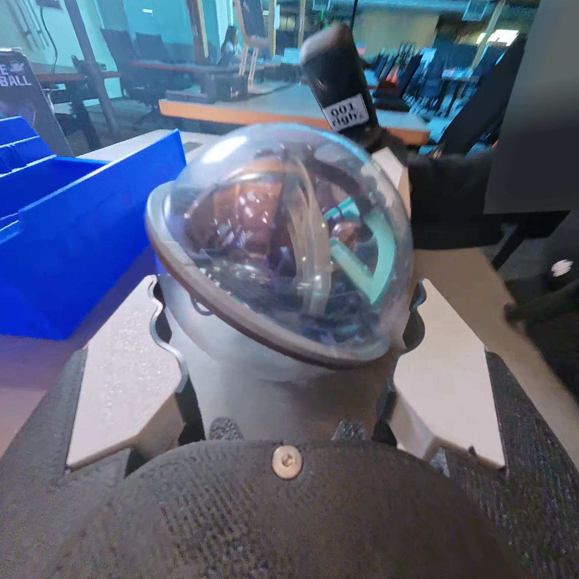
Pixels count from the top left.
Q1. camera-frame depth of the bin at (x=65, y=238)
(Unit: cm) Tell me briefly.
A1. Roughly 19 centimetres from the viewpoint.

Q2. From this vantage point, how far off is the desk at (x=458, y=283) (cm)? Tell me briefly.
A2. 29 centimetres, roughly.

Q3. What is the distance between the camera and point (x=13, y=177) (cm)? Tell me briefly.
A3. I'd say 32 centimetres.

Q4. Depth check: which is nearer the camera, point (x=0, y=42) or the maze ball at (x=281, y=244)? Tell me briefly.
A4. the maze ball at (x=281, y=244)

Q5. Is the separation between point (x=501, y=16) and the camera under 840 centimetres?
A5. Yep.

